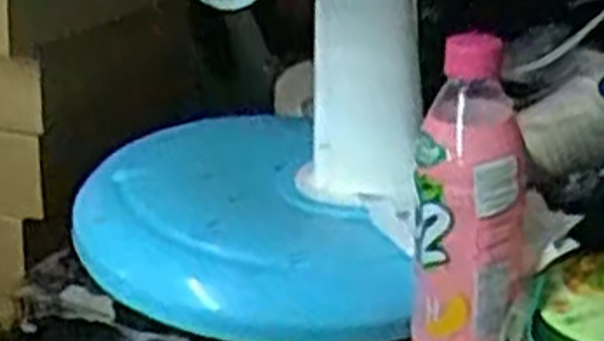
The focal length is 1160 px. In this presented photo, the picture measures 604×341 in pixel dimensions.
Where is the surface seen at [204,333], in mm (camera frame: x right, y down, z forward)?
(-59, 99, 710)

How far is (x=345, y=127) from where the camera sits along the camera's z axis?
787mm

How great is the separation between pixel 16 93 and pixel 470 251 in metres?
0.42

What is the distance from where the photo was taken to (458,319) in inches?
25.19

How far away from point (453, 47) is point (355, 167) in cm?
24.1

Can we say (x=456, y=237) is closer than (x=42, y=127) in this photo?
Yes

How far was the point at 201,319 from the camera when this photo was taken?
0.71 metres

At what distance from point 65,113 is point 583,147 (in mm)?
419

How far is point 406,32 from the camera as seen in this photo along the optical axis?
0.79 meters

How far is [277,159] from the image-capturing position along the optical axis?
0.83 m

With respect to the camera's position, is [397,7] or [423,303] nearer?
[423,303]

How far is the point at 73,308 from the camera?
2.467ft

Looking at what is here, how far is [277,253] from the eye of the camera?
2.363 ft

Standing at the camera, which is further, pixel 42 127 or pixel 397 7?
pixel 42 127

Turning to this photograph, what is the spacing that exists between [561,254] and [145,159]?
309 mm

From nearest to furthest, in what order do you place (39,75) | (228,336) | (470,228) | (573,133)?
(470,228)
(228,336)
(573,133)
(39,75)

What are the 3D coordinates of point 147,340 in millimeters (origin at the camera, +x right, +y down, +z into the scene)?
(-97, 106, 727)

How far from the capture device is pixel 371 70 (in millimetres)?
773

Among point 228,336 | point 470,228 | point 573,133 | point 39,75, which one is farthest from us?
point 39,75

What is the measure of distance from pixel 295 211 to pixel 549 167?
0.590 feet

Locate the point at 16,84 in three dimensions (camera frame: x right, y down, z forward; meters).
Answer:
(-0.216, -0.065, 0.882)

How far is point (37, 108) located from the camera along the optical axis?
929 millimetres

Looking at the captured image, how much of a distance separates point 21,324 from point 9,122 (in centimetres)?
21.1
